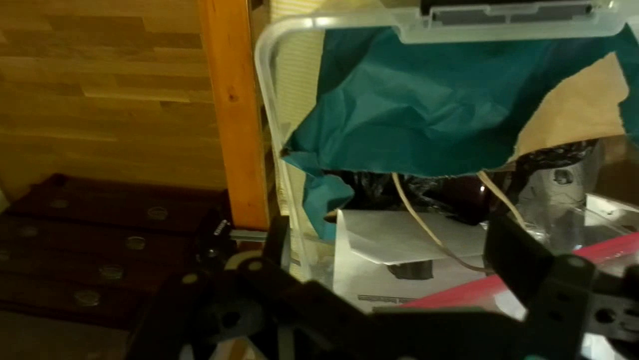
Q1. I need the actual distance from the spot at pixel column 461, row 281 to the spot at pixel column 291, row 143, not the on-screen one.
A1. 20.6 centimeters

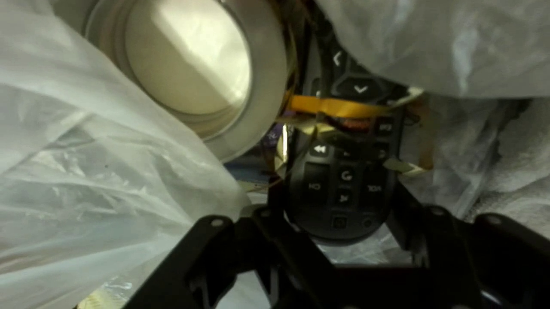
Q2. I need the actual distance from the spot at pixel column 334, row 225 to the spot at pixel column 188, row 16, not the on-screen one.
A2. 10.7 centimeters

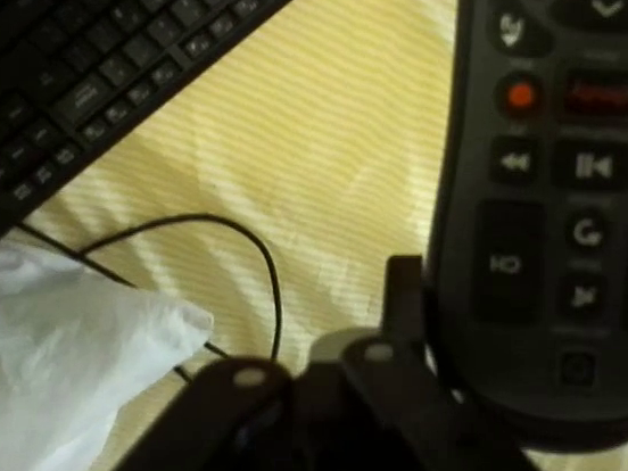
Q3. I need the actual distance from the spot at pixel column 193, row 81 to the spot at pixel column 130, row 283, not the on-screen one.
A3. 17.4 centimeters

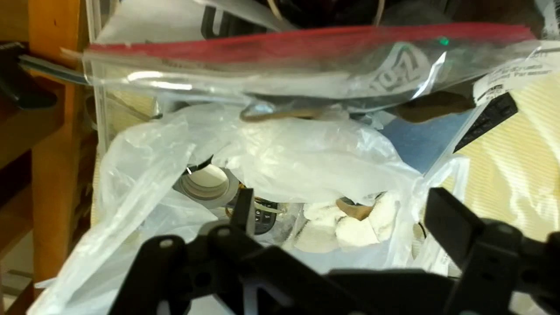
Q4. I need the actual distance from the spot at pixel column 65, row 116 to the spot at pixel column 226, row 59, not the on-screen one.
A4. 45.7 centimeters

